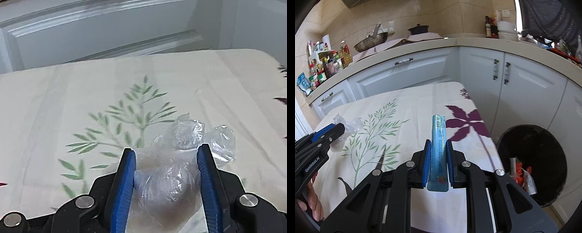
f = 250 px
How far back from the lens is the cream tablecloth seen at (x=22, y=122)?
about 299 mm

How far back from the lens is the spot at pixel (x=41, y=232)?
about 71 mm

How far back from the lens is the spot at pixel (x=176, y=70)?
about 378 mm

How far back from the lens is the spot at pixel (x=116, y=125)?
about 285 mm

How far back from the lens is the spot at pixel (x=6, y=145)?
about 266 mm

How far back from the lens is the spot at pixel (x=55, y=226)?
about 68 mm

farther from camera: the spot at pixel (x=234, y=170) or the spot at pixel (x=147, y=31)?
the spot at pixel (x=147, y=31)

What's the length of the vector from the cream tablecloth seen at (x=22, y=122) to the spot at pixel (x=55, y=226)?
about 268 mm

